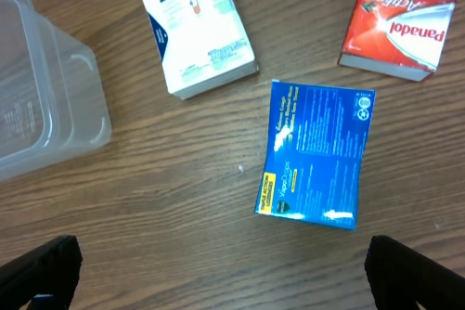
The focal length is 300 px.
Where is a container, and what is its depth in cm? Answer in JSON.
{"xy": [16, 111], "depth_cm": 34.2}
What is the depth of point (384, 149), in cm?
25.6
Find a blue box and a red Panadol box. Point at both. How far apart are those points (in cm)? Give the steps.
Blue box: at (319, 114), depth ≈ 24.0 cm
Red Panadol box: at (393, 44), depth ≈ 23.2 cm
Difference across the image ≈ 7.7 cm
Depth difference = 24.0 − 23.2 = 0.8 cm
Distance = √(difference across the image² + depth difference²) = √(7.7² + 0.8²) = 7.7 cm
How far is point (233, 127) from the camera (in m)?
0.286
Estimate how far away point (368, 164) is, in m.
0.259
